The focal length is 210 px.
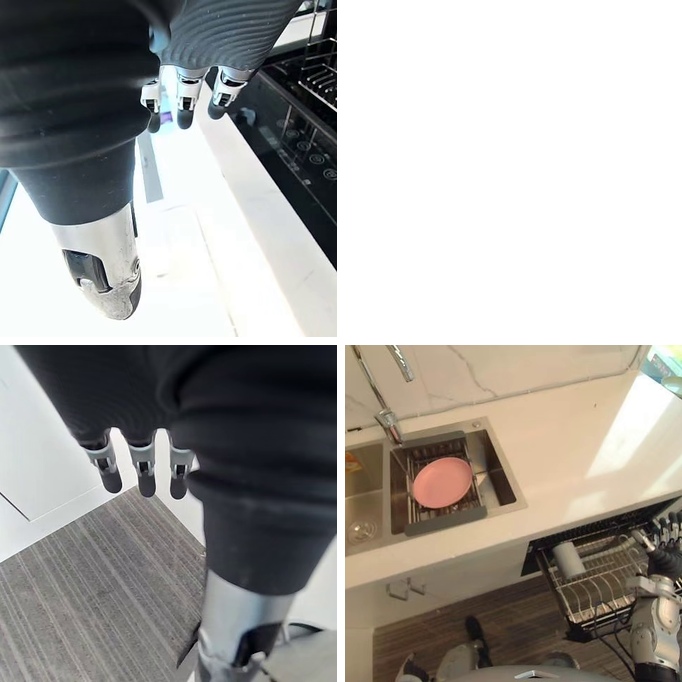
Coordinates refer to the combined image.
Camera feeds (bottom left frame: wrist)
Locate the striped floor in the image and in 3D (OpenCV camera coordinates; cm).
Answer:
(71, 590), at (-26.7, 21.5, 59.4)

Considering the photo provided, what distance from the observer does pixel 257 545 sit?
0.213ft

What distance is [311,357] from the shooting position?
37 mm

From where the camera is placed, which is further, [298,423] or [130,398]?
[130,398]

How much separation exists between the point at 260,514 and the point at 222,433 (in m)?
0.026

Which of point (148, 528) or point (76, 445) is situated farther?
point (148, 528)

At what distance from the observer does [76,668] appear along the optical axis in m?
0.511

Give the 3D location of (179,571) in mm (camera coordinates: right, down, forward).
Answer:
(33, 172, 624)

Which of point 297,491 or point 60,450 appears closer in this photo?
point 297,491

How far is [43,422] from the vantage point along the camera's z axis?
455mm

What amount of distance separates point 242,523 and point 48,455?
55.3 cm

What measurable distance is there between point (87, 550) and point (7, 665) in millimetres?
326

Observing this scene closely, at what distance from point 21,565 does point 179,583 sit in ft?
1.507

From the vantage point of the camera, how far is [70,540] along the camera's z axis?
664 millimetres

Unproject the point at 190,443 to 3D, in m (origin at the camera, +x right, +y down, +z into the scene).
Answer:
(0.006, -0.020, 0.060)

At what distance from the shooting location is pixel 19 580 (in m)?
0.607

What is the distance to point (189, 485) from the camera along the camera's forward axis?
70 mm

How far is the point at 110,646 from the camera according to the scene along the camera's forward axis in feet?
1.745
